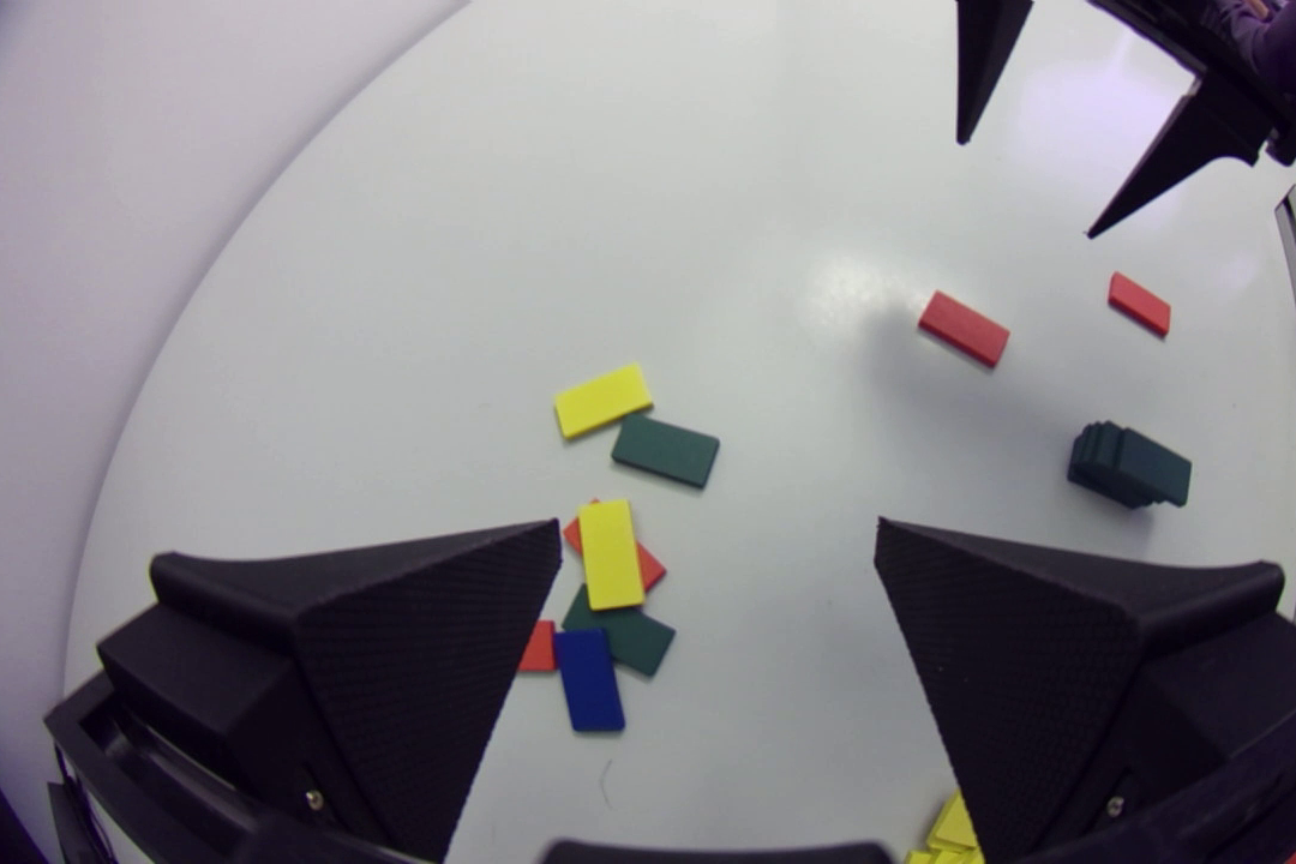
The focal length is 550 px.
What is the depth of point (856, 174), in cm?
28.5
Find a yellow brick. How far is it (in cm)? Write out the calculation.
Pixel: (601, 400)
Edges: (558, 418), (645, 383)
Size in the image = √((645 - 558)² + (418 - 383)²) = 94 px
Real size ≈ 4.2 cm
Depth = focal length × real size / size in the image = 550 × 4.2 / 94 = 24.6 cm
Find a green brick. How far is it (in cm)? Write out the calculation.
Pixel: (660, 448)
Edges: (619, 435), (712, 464)
Size in the image = √((712 - 619)² + (464 - 435)²) = 97 px
Real size ≈ 4.1 cm
Depth = focal length × real size / size in the image = 550 × 4.1 / 97 = 23.2 cm
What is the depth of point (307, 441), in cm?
25.2
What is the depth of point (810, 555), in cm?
20.5
